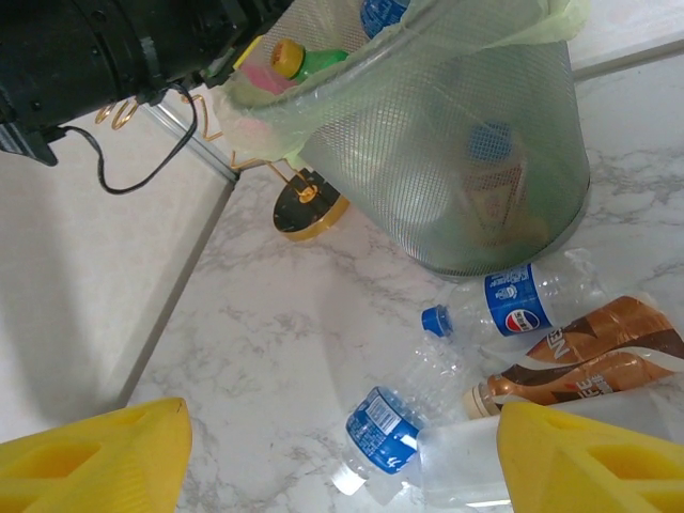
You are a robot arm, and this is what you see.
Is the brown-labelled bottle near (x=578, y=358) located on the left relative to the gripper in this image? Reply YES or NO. NO
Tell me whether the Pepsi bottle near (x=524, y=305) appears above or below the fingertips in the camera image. above
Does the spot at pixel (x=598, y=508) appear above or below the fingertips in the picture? below
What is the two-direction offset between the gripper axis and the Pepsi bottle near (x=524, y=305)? right: 14.7 cm and down: 10.6 cm
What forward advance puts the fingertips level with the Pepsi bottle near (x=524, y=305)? roughly 23.0 cm
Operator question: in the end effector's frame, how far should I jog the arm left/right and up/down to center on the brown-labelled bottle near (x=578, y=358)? right: 16.6 cm and down: 11.6 cm
